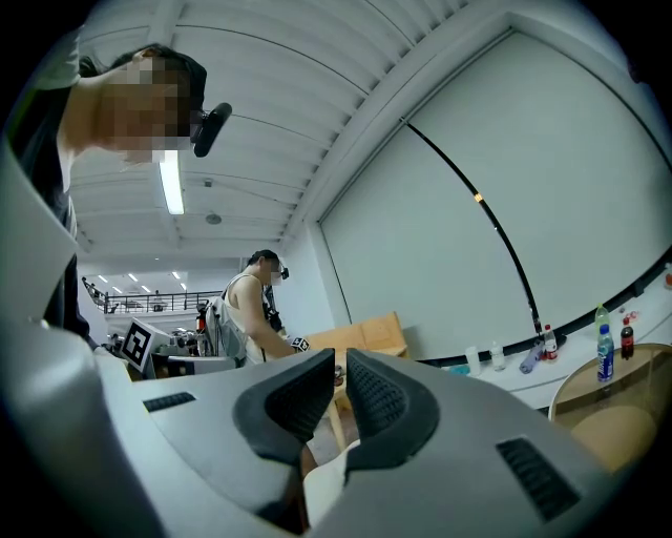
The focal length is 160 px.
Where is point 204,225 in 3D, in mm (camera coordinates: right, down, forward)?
(-2076, -733, 1969)

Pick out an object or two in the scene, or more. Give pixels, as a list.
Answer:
- white seat (328, 485)

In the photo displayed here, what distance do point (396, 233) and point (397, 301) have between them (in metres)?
0.620

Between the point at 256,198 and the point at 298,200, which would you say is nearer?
the point at 256,198

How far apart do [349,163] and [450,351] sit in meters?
2.069

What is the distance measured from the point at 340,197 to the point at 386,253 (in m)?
1.026

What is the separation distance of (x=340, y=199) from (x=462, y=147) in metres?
1.455

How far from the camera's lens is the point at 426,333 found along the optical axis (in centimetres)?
118.1

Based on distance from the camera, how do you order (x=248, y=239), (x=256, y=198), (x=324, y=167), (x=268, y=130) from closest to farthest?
1. (x=268, y=130)
2. (x=324, y=167)
3. (x=256, y=198)
4. (x=248, y=239)

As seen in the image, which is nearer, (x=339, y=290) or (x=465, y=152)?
(x=465, y=152)

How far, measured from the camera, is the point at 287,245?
2935 mm

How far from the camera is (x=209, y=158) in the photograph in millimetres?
1192

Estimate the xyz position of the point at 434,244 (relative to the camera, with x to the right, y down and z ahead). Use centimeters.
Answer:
(74.4, -22.1, 111.2)

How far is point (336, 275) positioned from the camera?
2.116 metres

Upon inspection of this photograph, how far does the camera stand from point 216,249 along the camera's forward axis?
2351 millimetres

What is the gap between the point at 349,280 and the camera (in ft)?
6.300

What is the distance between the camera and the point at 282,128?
1.238 metres

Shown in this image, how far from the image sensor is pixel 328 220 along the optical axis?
220.2cm
